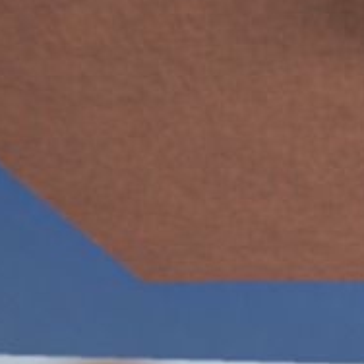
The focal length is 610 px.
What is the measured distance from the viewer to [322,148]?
19.98 inches

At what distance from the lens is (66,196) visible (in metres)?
0.679

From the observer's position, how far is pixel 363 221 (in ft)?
2.056

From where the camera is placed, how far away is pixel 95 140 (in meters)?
0.559

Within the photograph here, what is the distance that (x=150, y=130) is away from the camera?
1.733 feet
